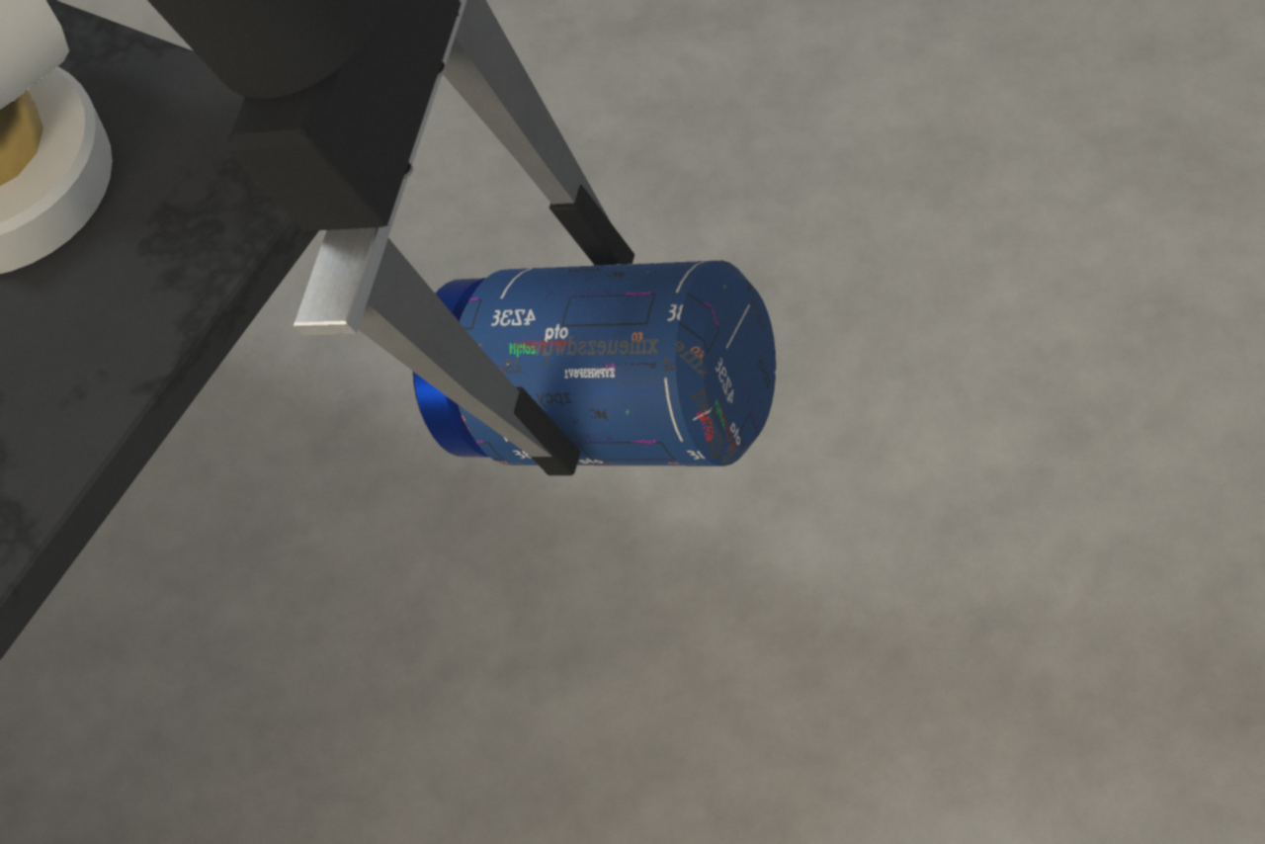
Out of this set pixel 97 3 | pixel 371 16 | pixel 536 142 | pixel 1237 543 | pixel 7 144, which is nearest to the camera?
pixel 371 16

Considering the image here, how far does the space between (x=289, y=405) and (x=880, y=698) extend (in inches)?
22.10

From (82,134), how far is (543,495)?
770 millimetres

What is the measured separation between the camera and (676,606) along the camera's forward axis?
1803 millimetres

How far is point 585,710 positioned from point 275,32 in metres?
1.228

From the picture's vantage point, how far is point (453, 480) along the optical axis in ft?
6.201

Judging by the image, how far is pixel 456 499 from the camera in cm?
188.0

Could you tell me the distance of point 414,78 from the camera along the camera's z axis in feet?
2.073

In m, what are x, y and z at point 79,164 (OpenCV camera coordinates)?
(-0.273, -0.127, 1.150)

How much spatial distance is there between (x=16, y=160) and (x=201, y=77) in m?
0.119

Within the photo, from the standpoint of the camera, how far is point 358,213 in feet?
2.026

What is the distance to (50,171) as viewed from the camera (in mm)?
1147

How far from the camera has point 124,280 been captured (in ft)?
3.770

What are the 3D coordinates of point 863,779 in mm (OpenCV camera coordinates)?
(169, 261, 1707)

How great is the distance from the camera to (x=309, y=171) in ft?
1.981

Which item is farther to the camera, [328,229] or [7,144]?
[7,144]

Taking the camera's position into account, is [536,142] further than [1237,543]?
No

